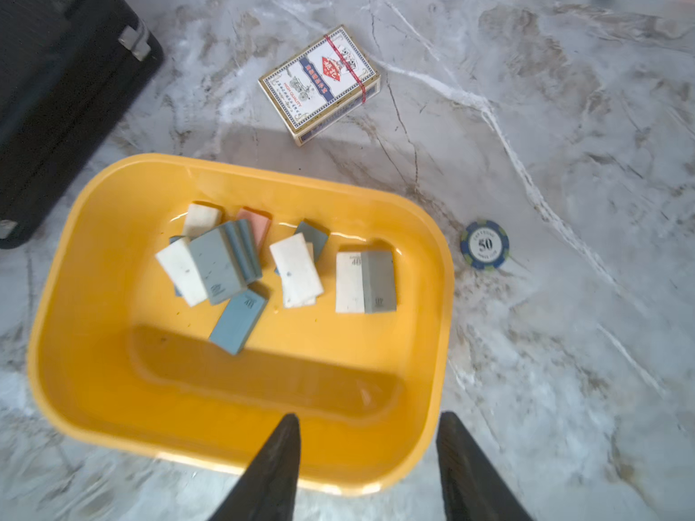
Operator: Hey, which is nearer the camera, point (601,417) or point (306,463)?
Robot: The closer one is point (306,463).
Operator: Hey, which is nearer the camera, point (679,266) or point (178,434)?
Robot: The closer one is point (178,434).
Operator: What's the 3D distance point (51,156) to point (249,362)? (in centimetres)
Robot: They're about 21.3 cm apart.
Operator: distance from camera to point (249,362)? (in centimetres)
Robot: It's roughly 24.2 cm from the lens.
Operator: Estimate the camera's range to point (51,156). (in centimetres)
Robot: Maybe 25.2 cm.
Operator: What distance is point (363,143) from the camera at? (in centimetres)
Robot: That's 26.2 cm.
